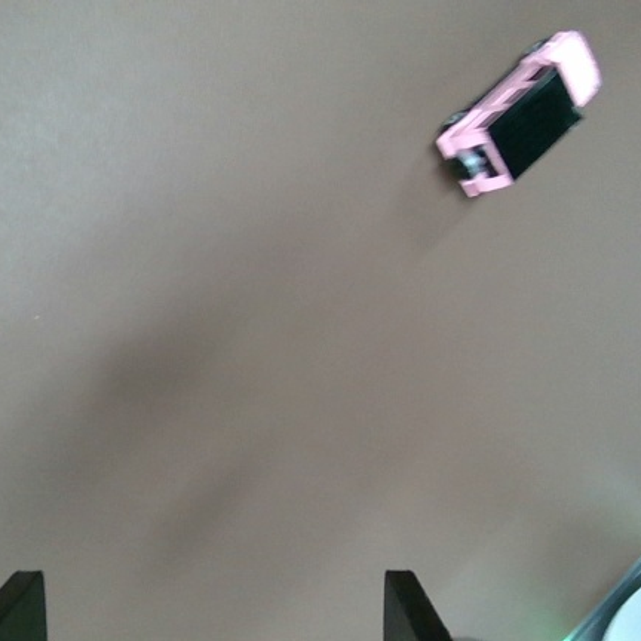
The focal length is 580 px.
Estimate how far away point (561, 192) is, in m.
0.426
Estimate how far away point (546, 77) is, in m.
0.353
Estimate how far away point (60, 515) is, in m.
0.376
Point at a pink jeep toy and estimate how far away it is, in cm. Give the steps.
Location: (490, 141)
Edges: (455, 172), (591, 54)
Size in the image = sqrt((591 - 455)^2 + (172 - 54)^2) = 180 px
True size ≈ 12.0 cm
Depth = focal length * true size / size in the image = 580 * 12.0 / 180 = 38.7 cm
